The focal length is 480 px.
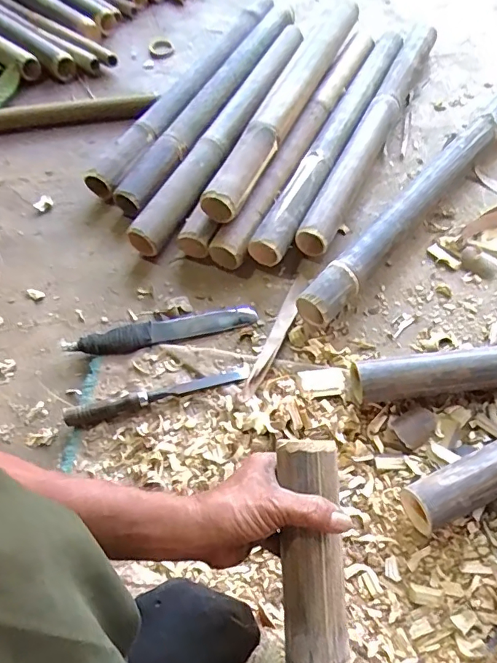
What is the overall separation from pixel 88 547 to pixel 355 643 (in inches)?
14.40

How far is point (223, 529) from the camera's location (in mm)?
374

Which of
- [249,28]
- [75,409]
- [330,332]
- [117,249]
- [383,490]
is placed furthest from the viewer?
[249,28]

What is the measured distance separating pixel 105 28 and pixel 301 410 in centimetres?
96.7

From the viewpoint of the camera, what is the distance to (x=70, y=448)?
0.621 metres

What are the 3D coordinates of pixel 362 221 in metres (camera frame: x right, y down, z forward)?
(0.191, -0.177, 0.801)

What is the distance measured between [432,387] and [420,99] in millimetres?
660

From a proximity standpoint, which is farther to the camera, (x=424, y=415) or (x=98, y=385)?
(x=98, y=385)

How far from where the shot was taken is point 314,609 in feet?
1.238

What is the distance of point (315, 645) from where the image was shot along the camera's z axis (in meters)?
0.375

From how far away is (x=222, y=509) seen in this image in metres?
0.378

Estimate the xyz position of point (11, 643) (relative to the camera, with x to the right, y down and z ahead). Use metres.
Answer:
(-0.088, 0.118, 0.173)

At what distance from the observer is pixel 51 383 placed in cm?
68.1

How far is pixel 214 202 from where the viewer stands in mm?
720

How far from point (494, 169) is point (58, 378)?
2.637 feet

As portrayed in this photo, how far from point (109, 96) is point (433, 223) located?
2.279 feet

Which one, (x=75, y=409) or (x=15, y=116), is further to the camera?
(x=15, y=116)

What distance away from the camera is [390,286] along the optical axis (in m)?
0.739

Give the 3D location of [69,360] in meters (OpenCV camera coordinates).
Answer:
(-0.254, 0.047, 0.693)

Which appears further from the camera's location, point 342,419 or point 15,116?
point 15,116

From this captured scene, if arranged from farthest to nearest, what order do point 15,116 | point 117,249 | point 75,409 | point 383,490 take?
point 15,116
point 117,249
point 75,409
point 383,490

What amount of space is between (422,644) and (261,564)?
0.192 metres

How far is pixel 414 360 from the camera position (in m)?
0.592
